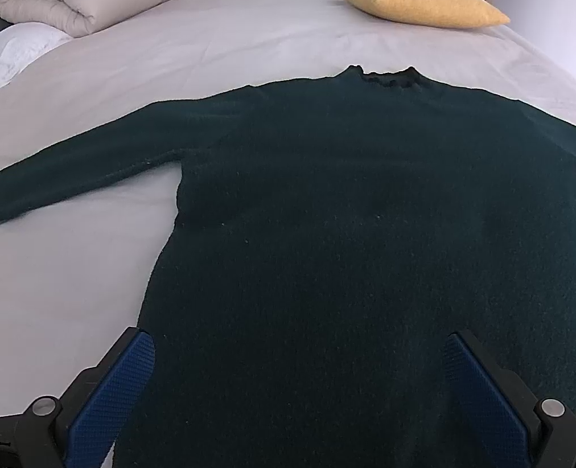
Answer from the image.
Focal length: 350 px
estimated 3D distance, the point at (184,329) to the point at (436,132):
33cm.
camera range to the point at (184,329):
21cm.
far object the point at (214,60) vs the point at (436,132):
The point at (214,60).
